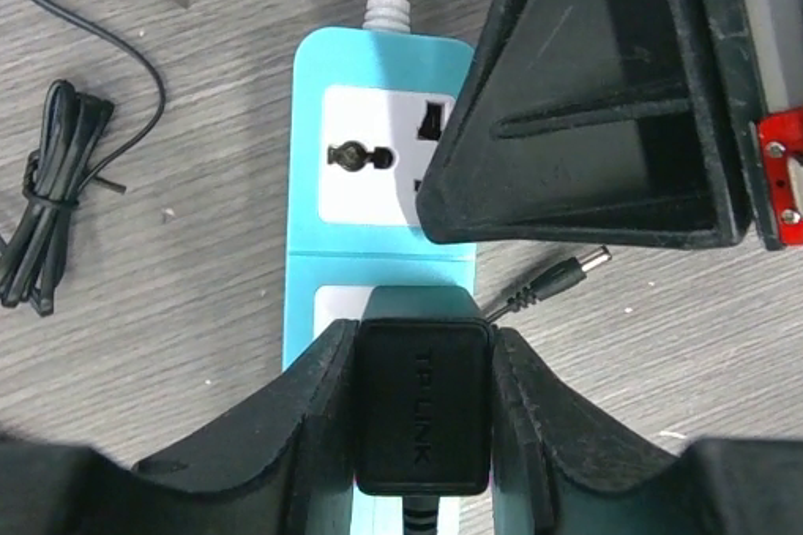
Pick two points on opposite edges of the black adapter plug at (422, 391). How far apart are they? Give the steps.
Actual size ≈ 3.4 cm
Edge pixels: (422, 319), (422, 496)
Apparent size = 496 − 319 = 177 px
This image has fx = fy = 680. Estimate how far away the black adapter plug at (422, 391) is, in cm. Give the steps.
Distance from the camera = focal length × actual size ÷ apparent size = 680 × 3.4 ÷ 177 = 13.1 cm
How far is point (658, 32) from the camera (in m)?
0.116
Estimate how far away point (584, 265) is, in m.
0.221
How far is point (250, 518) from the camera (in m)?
0.056
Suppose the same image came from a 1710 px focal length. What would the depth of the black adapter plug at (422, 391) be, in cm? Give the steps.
Distance from the camera = focal length × actual size ÷ apparent size = 1710 × 3.4 ÷ 177 = 32.8 cm
